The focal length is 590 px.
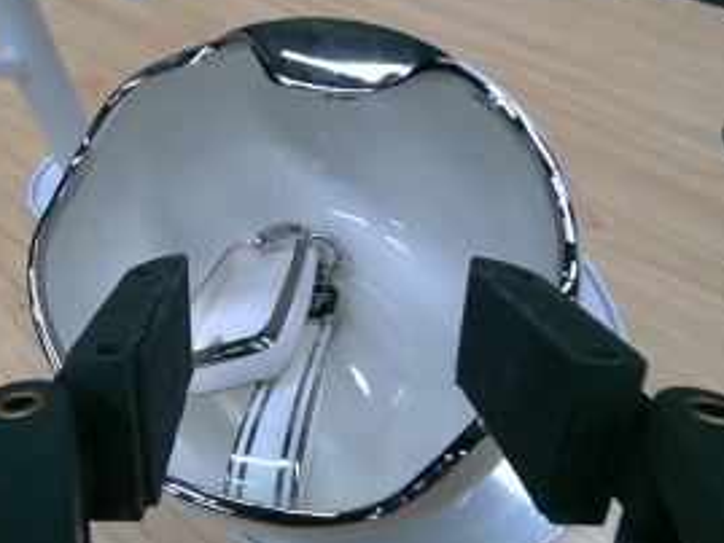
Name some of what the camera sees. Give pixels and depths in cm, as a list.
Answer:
- peg stand (28, 52): 18.5 cm
- white key fob (248, 313): 16.8 cm
- striped strap (275, 426): 15.0 cm
- white bowl (302, 44): 13.8 cm

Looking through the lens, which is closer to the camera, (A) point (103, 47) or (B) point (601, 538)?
(B) point (601, 538)

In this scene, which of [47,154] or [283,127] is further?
[47,154]

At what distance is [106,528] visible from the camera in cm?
18.3

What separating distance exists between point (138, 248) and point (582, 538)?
0.541ft

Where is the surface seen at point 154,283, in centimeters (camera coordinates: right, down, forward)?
(-3.3, 0.2, 8.9)

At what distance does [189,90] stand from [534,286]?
10.9 cm

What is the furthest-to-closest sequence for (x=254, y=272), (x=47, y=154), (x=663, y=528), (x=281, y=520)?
(x=47, y=154)
(x=254, y=272)
(x=281, y=520)
(x=663, y=528)

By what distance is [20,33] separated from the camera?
0.589ft

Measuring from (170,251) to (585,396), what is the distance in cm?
14.6

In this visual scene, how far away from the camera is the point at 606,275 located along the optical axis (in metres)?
0.24

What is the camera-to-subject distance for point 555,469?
8.0 cm

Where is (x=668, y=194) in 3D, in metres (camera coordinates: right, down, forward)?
(0.129, -0.032, 0.268)

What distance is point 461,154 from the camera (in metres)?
0.16

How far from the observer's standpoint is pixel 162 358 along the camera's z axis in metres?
0.08

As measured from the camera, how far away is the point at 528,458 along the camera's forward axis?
85 mm

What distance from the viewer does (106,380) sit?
68 mm

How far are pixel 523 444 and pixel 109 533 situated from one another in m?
0.15
